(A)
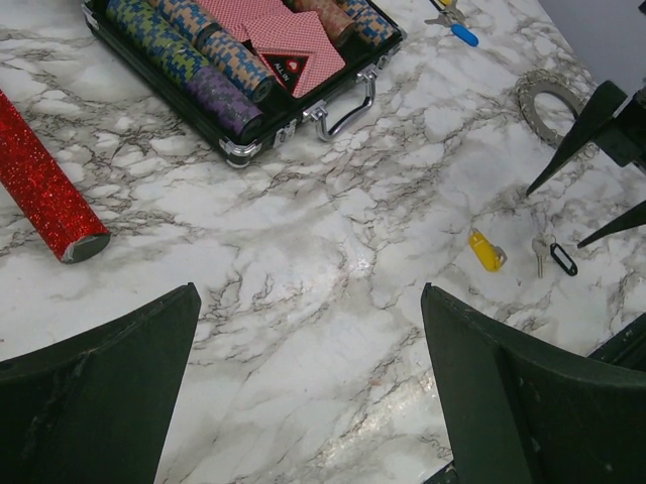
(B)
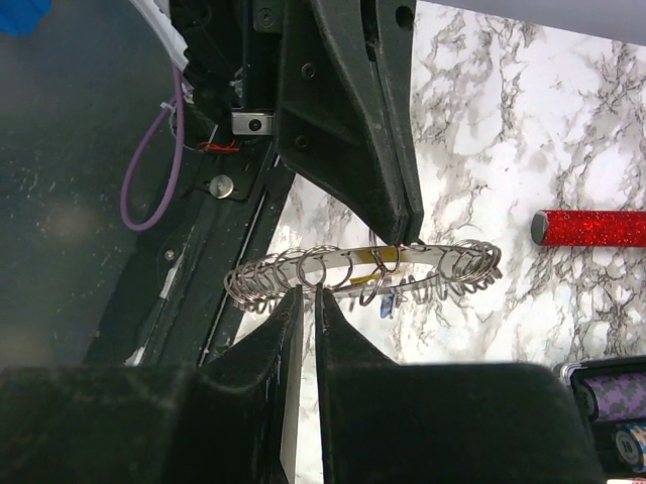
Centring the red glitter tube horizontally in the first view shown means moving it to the right.
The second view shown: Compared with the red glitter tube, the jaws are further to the left in the image.
